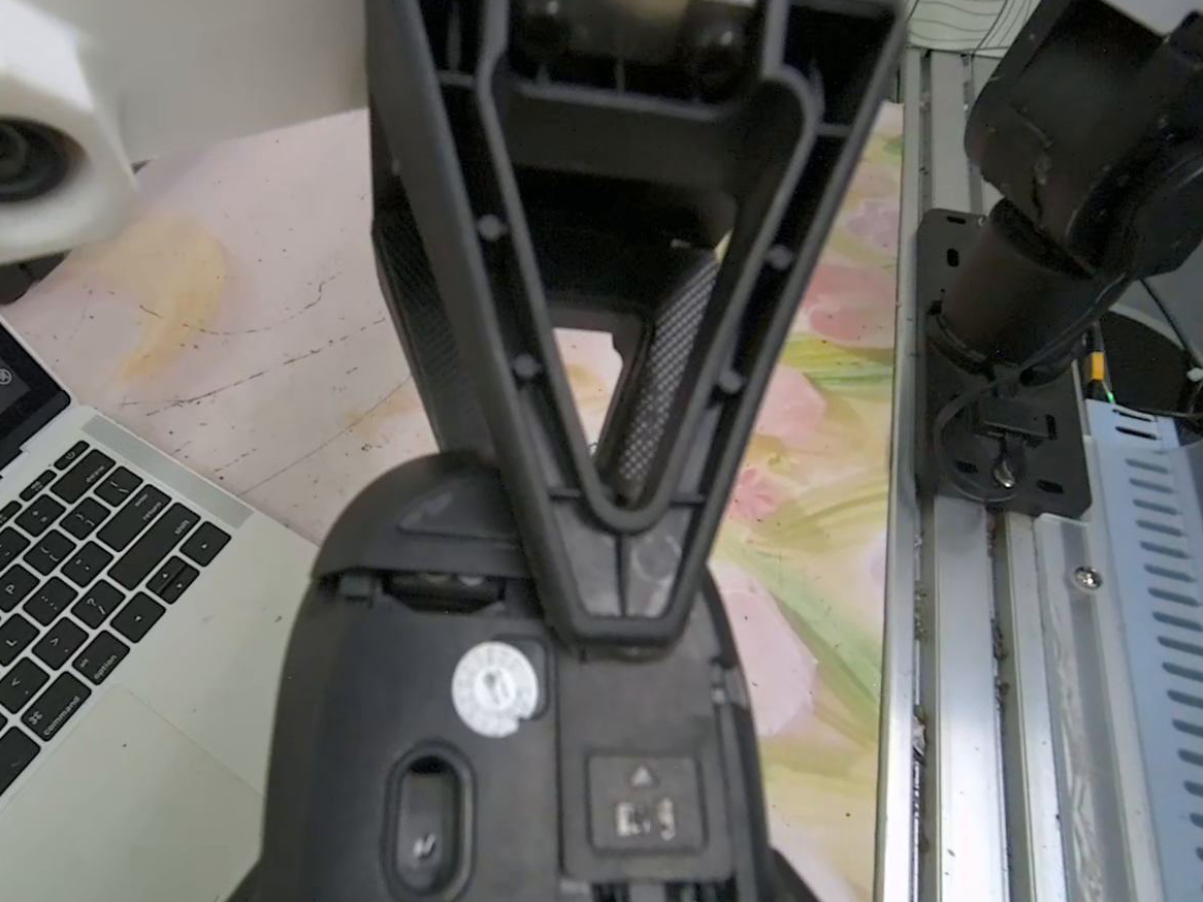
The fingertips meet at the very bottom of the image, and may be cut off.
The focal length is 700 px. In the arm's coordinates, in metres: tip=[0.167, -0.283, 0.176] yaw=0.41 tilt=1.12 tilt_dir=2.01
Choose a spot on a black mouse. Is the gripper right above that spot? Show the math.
Black mouse: at (500, 809)
Where the gripper would land: (514, 891)
Error right in the image ~ 0.000 m
Error up in the image ~ 0.003 m
Image right, in the arm's axes = (cos(yaw), sin(yaw)) = (cos(0.41), sin(0.41)) = (0.917, 0.399)
Image up, in the arm's axes = (-sin(yaw), cos(yaw)) = (-0.399, 0.917)
Move = error right * image right + error up * image up = 0.000 * (0.917, 0.399) + 0.003 * (-0.399, 0.917) = (-0.001, 0.003) m
Target = tip + move = (0.167, -0.283) + (-0.001, 0.003) = (0.166, -0.280) m
Distance to move = sqrt((-0.001)**2 + 0.003**2) = 0.003 m
Lined up (within 0.02 m)? 0.003 < 0.02, so yes
